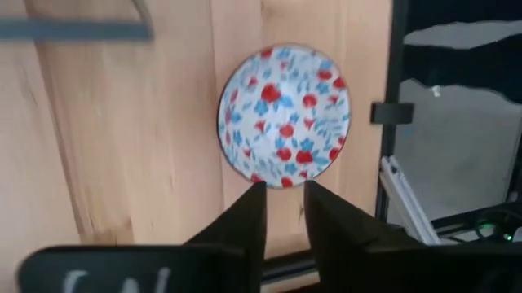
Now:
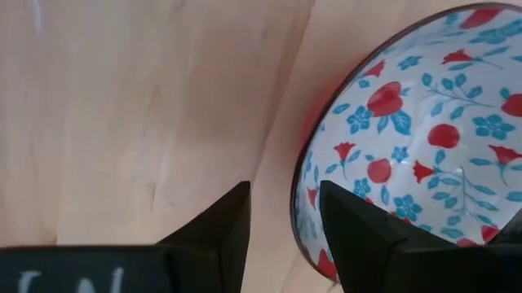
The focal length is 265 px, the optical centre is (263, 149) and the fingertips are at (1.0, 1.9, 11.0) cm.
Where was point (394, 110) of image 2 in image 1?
[278, 95]
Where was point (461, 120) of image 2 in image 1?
[312, 90]
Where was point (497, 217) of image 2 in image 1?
[343, 130]
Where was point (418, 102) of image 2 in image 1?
[288, 88]
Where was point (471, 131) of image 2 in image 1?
[318, 93]
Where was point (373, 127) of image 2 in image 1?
[271, 109]
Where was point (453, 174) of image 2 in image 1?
[321, 118]
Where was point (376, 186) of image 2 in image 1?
[287, 140]
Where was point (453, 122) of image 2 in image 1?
[310, 91]
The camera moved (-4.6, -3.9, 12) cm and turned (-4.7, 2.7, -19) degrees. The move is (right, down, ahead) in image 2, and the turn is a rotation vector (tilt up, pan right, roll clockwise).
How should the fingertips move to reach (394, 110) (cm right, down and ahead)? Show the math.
In image 1: (278, 95)
Lens distortion: small
With the camera's turn undone = (278, 95) rotated by (4.7, -2.7, 19) degrees = (287, 78)
Disparity in x = 287 - 394 = -107 px
Pixels from centre = 287 - 263 = 24 px
Depth = (focal length · move right - pixels from centre · move ahead) / disparity = (265 · (-4.6) - 24 · 12) / (-107) = (-1219 - 288) / (-107) = -1507 / (-107) = 14.1 cm
Right of the camera = (x - centre x) · depth / focal length = (394 - 263) · 14.1 / 265 = 7.0 cm
Down from the camera = (y - centre y) · depth / focal length = (110 - 149) · 14.1 / 265 = -2.1 cm
From the fingertips = (right, down, depth) - fingertips = (7.0, -2.1, 14.1) - (1.0, 1.9, 11.0) = (6.0, -4.0, 3.1) cm
Between the fingers? no
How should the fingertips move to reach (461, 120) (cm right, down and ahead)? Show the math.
In image 1: (312, 90)
Lens distortion: small
With the camera's turn undone = (312, 90) rotated by (4.7, -2.7, 19) degrees = (320, 85)
Disparity in x = 320 - 461 = -141 px
Pixels from centre = 320 - 263 = 57 px
Depth = (focal length · move right - pixels from centre · move ahead) / disparity = (265 · (-4.6) - 57 · 12) / (-141) = (-1219 - 684) / (-141) = -1903 / (-141) = 13.5 cm
Right of the camera = (x - centre x) · depth / focal length = (461 - 263) · 13.5 / 265 = 10.1 cm
Down from the camera = (y - centre y) · depth / focal length = (120 - 149) · 13.5 / 265 = -1.5 cm
From the fingertips = (right, down, depth) - fingertips = (10.1, -1.5, 13.5) - (1.0, 1.9, 11.0) = (9.1, -3.4, 2.5) cm
Between the fingers? no
